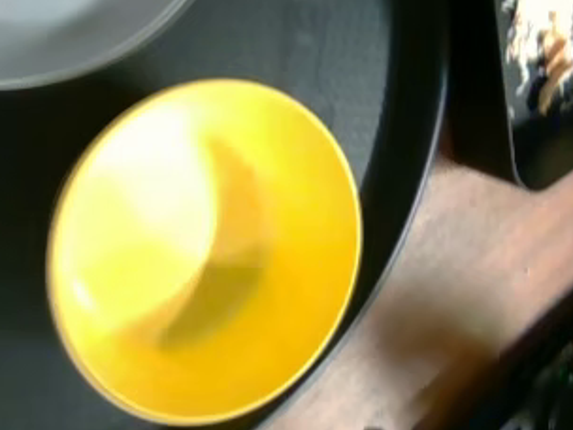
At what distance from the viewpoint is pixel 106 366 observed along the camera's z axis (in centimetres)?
20.4

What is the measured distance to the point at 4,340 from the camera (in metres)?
0.22

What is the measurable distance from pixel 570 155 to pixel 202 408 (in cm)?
25.7

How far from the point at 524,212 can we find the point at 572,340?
10.1 centimetres

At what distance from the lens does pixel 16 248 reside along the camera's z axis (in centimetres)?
21.4

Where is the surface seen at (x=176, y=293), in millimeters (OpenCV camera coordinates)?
(-46, 32, 250)

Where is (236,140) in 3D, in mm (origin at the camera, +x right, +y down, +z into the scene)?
(-20, -29, 244)

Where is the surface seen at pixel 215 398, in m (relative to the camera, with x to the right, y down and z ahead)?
(-0.027, 0.069, 0.225)

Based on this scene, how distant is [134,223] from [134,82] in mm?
53

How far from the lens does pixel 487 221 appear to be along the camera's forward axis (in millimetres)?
373

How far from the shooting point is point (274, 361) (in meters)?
0.24

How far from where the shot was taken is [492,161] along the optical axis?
31.7cm

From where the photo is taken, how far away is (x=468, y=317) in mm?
379

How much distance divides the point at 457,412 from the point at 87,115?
11.69 inches

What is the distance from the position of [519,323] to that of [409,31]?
219mm

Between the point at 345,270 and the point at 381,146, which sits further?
the point at 381,146

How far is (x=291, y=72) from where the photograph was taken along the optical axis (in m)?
0.27

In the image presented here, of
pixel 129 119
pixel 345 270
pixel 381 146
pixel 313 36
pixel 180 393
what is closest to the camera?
pixel 129 119

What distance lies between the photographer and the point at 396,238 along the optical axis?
300 millimetres

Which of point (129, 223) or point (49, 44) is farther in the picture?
point (129, 223)

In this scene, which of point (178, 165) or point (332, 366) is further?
point (332, 366)

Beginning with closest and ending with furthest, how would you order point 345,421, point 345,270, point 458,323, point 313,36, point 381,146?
point 345,270 < point 313,36 < point 381,146 < point 345,421 < point 458,323

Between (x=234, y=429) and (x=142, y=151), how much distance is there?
0.13m
